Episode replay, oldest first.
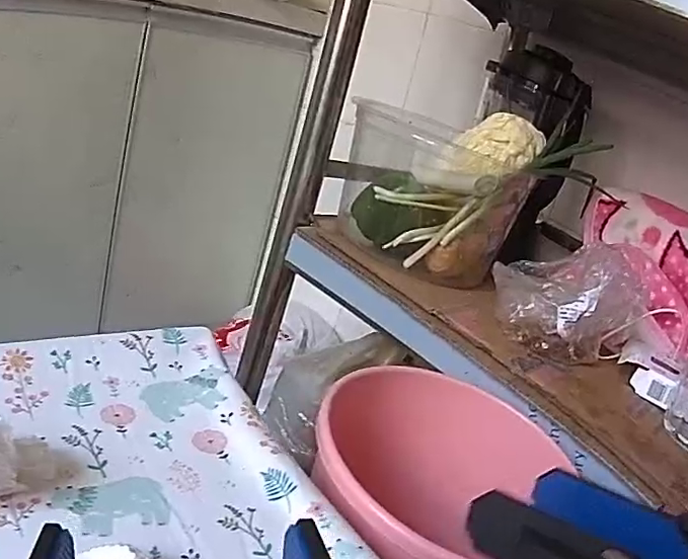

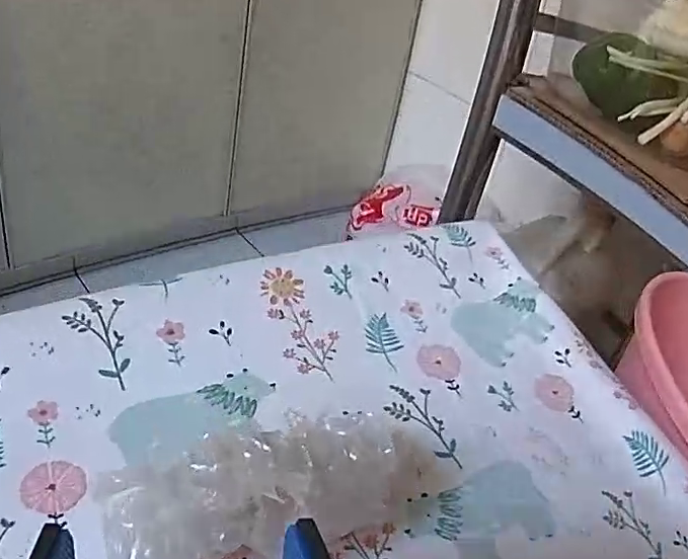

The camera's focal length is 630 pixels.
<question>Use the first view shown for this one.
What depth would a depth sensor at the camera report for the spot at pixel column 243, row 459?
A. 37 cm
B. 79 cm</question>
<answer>A. 37 cm</answer>
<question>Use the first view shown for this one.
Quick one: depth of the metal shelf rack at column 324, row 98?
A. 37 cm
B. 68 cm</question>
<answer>B. 68 cm</answer>
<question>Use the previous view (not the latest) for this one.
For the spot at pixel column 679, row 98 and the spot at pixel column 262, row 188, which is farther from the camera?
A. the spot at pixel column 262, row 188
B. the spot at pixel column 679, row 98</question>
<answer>A. the spot at pixel column 262, row 188</answer>
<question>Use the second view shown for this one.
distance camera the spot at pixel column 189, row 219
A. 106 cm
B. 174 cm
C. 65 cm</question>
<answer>A. 106 cm</answer>
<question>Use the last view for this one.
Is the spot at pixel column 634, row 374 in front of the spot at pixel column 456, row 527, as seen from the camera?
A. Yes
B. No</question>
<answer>B. No</answer>
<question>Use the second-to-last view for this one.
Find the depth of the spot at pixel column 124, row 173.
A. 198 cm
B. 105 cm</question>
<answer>B. 105 cm</answer>
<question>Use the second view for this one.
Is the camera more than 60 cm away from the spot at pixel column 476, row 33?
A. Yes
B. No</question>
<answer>A. Yes</answer>
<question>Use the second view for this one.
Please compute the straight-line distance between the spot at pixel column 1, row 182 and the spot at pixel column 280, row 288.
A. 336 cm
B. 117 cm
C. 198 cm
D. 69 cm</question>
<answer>D. 69 cm</answer>
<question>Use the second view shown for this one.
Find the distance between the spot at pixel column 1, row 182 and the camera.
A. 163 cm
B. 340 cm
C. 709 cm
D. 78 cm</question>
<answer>D. 78 cm</answer>
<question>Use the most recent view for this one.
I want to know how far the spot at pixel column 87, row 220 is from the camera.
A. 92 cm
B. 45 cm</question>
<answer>A. 92 cm</answer>
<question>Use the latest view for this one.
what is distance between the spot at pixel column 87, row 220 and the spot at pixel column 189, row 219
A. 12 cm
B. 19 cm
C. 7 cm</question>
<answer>B. 19 cm</answer>
